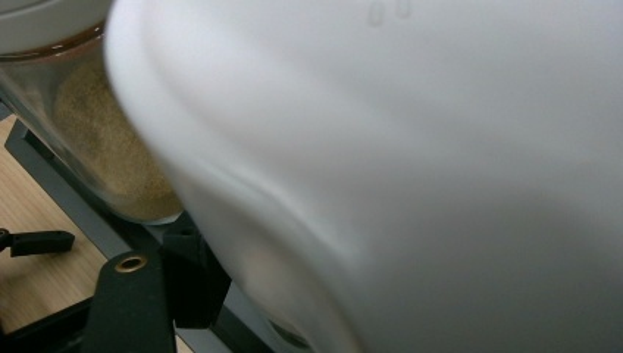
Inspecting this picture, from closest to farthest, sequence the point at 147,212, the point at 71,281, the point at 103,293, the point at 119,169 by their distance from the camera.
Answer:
the point at 103,293, the point at 119,169, the point at 147,212, the point at 71,281

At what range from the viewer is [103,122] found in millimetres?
109

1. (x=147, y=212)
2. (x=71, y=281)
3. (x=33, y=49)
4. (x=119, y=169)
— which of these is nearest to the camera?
(x=33, y=49)

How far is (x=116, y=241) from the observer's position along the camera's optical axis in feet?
0.491

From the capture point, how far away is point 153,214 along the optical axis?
0.513 ft

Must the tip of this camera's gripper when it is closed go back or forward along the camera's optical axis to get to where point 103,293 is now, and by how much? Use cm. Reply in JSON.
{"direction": "back", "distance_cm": 5.3}

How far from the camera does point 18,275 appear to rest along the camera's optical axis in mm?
282

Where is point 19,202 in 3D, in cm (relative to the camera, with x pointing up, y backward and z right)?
(-2.6, -32.0, -29.3)

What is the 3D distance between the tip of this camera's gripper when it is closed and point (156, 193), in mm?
86

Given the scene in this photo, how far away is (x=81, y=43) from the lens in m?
0.092

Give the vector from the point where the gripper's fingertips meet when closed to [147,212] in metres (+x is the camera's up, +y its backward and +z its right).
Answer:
(-0.011, -0.043, -0.088)

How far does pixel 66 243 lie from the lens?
28.4 centimetres

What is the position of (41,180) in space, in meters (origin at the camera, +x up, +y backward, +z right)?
(-0.002, -0.167, -0.142)

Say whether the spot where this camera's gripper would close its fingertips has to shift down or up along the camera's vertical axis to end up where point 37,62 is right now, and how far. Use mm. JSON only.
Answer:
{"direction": "up", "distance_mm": 39}

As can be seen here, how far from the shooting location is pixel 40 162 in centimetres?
17.3

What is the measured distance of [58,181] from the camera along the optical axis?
16.7 cm

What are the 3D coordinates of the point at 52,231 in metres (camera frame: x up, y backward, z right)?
(-0.048, -0.276, -0.226)

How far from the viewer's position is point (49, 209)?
0.316m

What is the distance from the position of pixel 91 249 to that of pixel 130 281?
0.954 feet

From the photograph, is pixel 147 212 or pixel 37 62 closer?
pixel 37 62

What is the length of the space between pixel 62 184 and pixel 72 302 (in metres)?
0.164

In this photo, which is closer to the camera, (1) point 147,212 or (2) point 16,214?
(1) point 147,212

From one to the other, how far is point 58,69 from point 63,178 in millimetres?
98

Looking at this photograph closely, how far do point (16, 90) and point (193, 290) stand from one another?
0.087 metres

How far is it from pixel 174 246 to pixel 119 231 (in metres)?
0.106

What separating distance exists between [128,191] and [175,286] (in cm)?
8.7

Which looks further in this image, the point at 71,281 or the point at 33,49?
the point at 71,281
